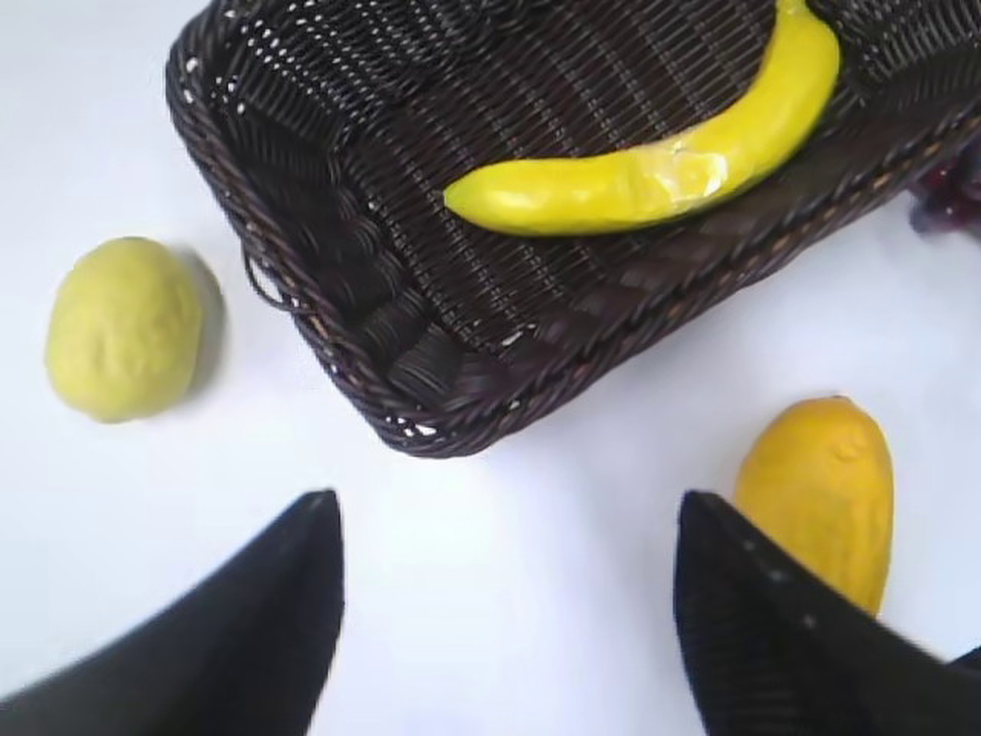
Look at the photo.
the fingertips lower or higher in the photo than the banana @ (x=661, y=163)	lower
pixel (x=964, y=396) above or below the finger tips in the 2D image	above
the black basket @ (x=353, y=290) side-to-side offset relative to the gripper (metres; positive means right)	-0.06
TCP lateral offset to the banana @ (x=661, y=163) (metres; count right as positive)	0.07
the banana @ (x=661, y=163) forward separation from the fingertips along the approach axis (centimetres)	22
